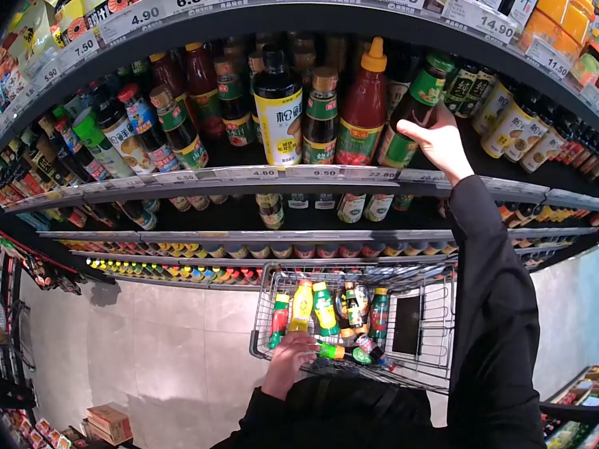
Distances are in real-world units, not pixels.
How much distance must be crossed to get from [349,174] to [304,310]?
2.259 ft

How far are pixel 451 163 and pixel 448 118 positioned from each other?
6.6 centimetres

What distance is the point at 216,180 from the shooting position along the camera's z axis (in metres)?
0.44

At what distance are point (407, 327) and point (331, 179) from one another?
0.67 m

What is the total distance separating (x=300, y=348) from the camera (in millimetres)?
447

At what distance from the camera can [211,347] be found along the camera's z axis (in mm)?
1331

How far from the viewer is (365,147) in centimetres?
35.3

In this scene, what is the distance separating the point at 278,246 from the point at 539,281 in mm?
2008

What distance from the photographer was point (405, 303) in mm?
825

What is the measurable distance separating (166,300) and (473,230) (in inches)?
67.81

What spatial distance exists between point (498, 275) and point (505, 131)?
1.098 feet

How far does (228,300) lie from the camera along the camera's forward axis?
1.47 m

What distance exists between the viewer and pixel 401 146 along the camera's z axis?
1.147ft

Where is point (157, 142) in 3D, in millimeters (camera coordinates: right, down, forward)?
(-246, -137, 352)

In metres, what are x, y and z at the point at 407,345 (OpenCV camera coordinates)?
(0.383, 0.443, 0.753)

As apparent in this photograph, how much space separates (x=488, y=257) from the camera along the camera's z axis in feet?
0.83

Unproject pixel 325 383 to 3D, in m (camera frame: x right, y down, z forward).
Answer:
(0.054, 0.392, 0.512)

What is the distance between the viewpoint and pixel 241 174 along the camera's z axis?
0.41m
